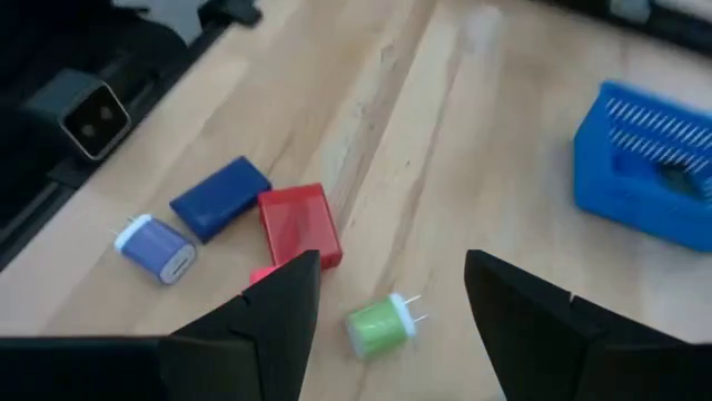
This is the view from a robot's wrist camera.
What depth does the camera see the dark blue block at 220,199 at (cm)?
24.1 centimeters

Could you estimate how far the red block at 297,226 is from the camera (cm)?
22.9 centimeters

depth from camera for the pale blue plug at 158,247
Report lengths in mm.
208 millimeters

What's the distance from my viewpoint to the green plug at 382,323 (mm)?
205 millimeters

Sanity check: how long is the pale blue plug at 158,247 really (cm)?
4.3 centimeters

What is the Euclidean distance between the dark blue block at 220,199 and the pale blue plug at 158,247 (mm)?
49 millimeters

